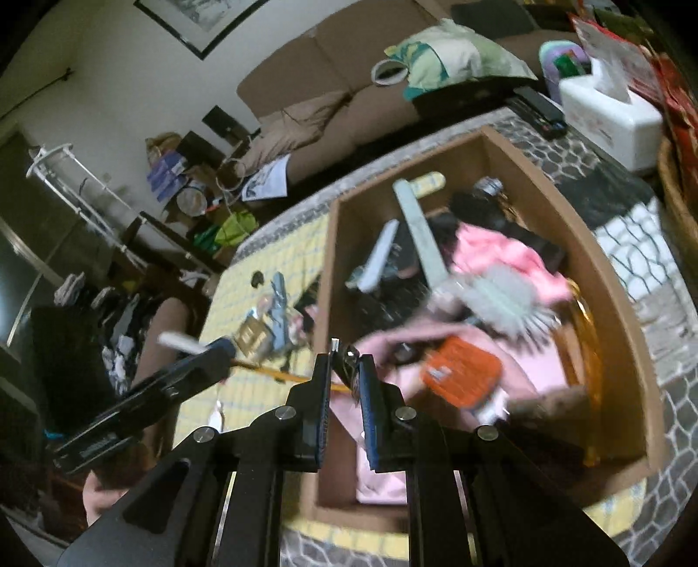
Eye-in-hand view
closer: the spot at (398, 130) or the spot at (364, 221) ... the spot at (364, 221)
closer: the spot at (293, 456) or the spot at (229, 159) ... the spot at (293, 456)
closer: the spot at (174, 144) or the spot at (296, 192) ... the spot at (296, 192)
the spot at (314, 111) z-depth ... 0.99 m
